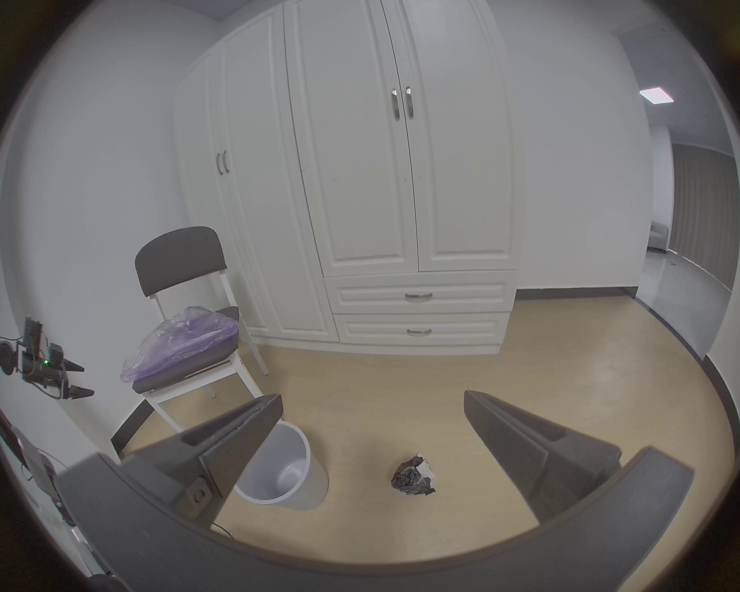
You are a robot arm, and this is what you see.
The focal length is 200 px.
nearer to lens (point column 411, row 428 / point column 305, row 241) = Point column 411, row 428
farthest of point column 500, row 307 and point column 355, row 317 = Point column 355, row 317
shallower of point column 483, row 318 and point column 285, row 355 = Point column 483, row 318
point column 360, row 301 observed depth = 0.868 m
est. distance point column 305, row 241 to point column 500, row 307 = 0.850 m
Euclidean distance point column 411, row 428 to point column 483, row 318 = 0.527 m
